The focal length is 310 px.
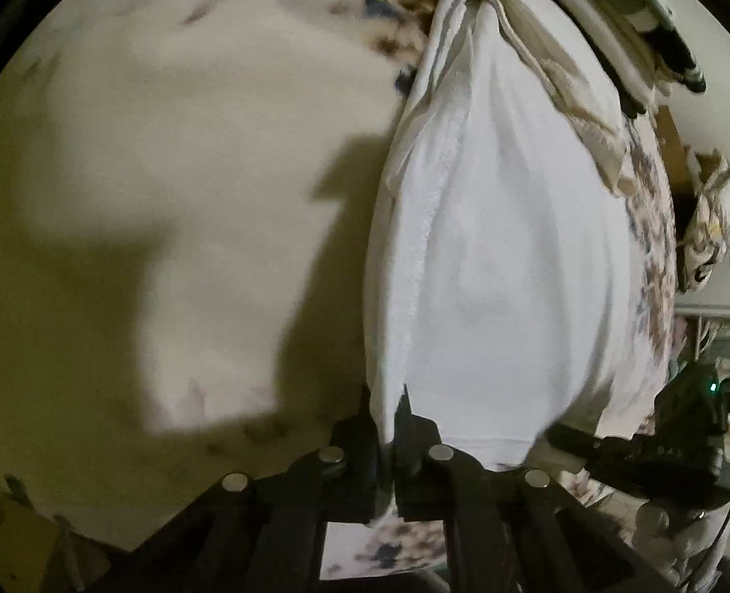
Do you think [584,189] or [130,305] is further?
[584,189]

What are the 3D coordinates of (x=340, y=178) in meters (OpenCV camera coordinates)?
(-0.009, -0.044, 0.110)

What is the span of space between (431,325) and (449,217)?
46 millimetres

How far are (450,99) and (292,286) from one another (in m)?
0.097

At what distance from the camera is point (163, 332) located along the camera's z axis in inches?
3.56

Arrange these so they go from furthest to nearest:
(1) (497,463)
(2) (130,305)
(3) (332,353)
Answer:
(1) (497,463), (3) (332,353), (2) (130,305)

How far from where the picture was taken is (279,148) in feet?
0.318

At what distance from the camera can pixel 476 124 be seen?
123 mm

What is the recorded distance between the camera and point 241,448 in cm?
10.2

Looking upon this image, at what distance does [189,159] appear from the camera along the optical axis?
8.7 centimetres

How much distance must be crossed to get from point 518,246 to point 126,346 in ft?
0.578

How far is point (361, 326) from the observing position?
12.0cm

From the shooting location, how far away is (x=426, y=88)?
0.112 meters

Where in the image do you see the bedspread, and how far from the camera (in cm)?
[175,181], 8.7 cm

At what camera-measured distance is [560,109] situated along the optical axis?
15.4cm

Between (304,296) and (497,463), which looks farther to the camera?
(497,463)

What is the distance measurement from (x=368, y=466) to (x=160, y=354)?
7.8cm

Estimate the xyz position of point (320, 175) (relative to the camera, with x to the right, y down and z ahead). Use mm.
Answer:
(-16, -44, 106)
